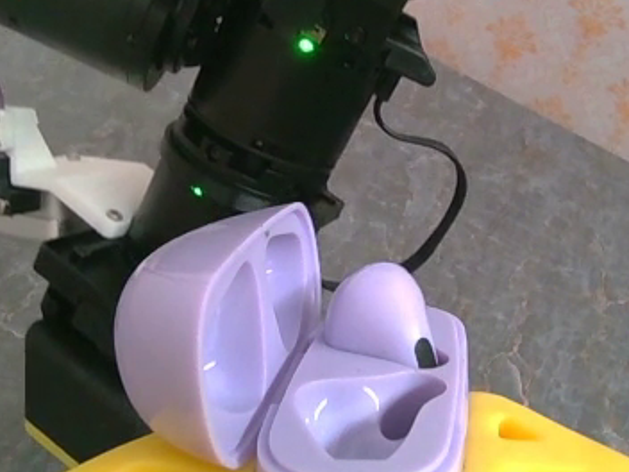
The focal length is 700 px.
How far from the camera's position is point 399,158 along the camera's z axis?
57.0cm

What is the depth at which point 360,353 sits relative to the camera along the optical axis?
8.3 centimetres

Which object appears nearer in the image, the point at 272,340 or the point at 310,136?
the point at 272,340

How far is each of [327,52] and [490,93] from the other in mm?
520

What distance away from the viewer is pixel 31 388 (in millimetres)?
258

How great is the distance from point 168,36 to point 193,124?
0.099 ft

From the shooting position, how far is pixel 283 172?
0.743ft

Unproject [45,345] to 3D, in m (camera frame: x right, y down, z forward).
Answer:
(-0.092, 0.037, 0.249)

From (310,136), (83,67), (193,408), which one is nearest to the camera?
(193,408)

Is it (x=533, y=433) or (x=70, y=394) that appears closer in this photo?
(x=533, y=433)

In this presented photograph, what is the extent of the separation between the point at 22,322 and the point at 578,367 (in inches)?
12.79

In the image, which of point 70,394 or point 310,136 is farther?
point 70,394

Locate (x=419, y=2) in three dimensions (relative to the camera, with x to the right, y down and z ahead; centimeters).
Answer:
(11.7, -26.1, 76.3)

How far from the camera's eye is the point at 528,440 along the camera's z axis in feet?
0.24

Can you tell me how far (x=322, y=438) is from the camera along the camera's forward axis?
72 millimetres

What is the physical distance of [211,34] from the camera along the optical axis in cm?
22.6

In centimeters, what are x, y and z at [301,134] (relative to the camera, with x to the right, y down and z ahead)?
(-0.4, -3.2, 22.0)

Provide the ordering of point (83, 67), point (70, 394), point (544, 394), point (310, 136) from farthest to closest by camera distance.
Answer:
1. point (83, 67)
2. point (544, 394)
3. point (70, 394)
4. point (310, 136)

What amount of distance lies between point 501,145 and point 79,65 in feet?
1.20

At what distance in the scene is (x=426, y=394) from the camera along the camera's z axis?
7.7cm

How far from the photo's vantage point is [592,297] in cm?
48.9

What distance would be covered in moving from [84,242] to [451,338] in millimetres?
185

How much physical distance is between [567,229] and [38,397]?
16.31 inches
